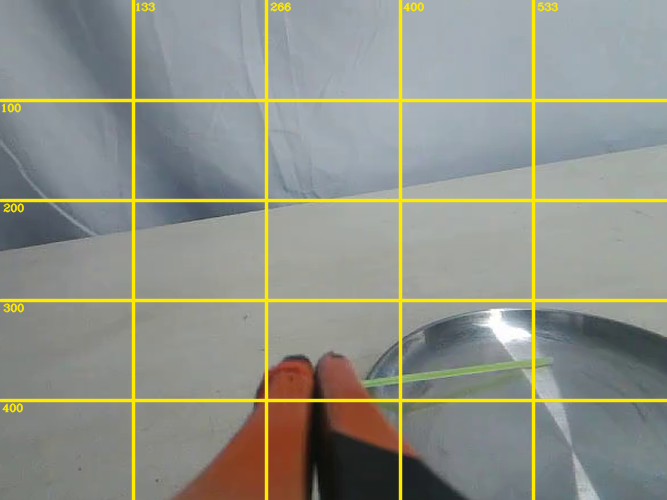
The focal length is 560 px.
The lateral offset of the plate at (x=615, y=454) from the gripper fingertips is 17.9 centimetres right.
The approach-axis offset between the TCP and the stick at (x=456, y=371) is 24.0 centimetres.
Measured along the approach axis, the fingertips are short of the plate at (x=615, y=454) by 16.6 centimetres.
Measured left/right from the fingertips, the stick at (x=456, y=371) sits 10.5 centimetres right.
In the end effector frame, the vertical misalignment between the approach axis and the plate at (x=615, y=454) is 15.9 centimetres down.
